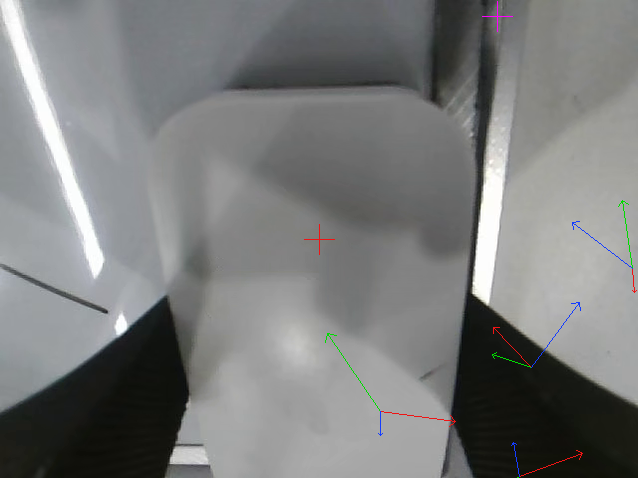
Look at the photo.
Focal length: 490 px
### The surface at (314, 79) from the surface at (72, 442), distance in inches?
3.1 inches

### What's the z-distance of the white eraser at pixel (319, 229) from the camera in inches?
Close to 3.6 inches.

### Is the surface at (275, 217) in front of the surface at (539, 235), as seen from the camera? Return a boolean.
True

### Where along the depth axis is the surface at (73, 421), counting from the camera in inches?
Roughly 2.7 inches from the viewpoint.

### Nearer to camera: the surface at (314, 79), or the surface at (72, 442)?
Closer: the surface at (72, 442)

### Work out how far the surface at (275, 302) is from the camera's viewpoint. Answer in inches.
I'd say 3.9 inches.

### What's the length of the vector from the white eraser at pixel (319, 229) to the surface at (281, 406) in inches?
My estimate is 1.8 inches.

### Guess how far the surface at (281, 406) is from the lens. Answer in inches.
Estimated at 4.4 inches.

